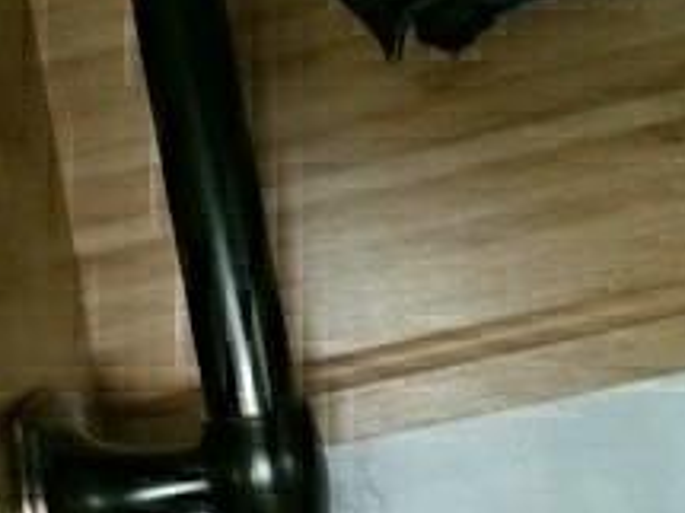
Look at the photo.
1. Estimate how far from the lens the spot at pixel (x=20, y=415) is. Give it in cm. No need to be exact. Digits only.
21
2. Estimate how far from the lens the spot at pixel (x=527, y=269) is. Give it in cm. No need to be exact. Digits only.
28
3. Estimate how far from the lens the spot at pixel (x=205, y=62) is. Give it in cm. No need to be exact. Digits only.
22
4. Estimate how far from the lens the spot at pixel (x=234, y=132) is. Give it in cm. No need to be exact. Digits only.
23
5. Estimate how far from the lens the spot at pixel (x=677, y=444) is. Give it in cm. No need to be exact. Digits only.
30
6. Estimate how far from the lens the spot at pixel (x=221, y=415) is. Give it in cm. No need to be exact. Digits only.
22
